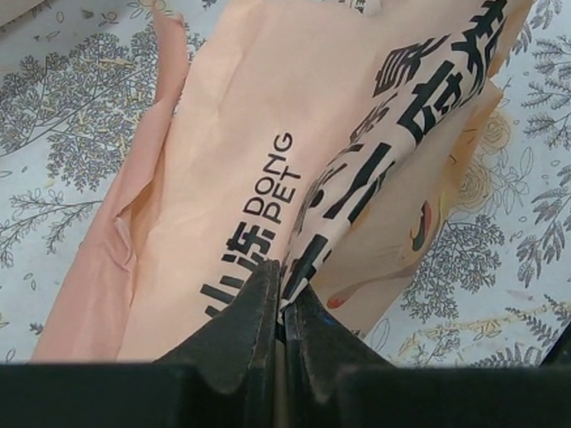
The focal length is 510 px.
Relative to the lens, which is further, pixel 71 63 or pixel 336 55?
pixel 71 63

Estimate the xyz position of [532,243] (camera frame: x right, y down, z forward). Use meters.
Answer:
(0.155, 0.018, 0.319)

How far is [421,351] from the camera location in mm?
293

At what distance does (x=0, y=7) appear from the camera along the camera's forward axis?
0.266m

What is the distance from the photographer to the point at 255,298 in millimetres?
113

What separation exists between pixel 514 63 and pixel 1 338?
0.354m

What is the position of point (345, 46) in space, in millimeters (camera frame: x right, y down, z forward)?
(20, -57, 173)

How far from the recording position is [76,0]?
0.305m

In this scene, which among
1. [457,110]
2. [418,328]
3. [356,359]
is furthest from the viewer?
[418,328]

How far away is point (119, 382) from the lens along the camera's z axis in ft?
0.108

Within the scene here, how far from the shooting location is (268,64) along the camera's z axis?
183 millimetres

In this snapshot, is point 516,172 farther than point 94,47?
Yes

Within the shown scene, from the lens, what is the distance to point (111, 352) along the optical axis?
15.4 cm

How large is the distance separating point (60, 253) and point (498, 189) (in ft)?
0.861

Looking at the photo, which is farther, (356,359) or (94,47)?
(94,47)

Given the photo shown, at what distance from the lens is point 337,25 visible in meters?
0.178

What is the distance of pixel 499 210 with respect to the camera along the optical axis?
32.0cm

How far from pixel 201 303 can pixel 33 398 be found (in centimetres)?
12.2

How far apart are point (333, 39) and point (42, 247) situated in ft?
0.630

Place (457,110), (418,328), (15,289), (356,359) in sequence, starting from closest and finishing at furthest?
(356,359), (457,110), (15,289), (418,328)

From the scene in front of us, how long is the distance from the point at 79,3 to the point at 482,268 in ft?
0.955

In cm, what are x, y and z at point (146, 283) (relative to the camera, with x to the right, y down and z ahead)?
(-4.3, 2.2, 15.9)

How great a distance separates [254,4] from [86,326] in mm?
131
